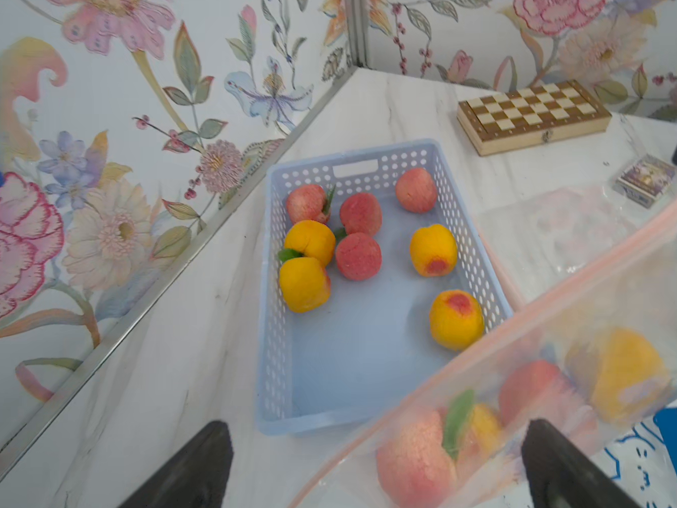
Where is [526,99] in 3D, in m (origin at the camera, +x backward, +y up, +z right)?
(-0.595, 0.270, 0.353)

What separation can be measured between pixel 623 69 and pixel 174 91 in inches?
30.82

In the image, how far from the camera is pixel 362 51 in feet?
2.743

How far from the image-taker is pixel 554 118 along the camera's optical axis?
21.85 inches

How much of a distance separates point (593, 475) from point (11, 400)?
0.554 metres

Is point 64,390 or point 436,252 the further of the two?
point 64,390

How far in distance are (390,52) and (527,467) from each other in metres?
0.887

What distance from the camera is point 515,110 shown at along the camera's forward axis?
582 mm

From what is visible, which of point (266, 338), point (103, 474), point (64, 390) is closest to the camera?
point (266, 338)

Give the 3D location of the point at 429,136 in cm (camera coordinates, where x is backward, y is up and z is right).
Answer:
(-61.9, 20.7, 17.3)

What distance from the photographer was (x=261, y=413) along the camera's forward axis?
31.0cm

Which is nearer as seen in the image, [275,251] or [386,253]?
[275,251]

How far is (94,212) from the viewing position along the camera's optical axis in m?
0.445

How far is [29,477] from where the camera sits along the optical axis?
0.398 m

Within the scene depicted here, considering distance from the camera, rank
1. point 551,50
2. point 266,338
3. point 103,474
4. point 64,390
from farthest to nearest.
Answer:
point 551,50 > point 64,390 > point 103,474 > point 266,338

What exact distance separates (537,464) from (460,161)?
0.548 meters

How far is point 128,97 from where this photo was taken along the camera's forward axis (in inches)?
17.67

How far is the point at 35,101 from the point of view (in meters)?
0.375

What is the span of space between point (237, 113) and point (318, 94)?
242mm

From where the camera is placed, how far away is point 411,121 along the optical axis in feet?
2.141

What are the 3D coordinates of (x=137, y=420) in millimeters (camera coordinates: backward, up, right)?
(-412, -173, -220)

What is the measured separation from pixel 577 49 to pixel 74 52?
31.06 inches

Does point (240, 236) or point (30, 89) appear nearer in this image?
point (30, 89)
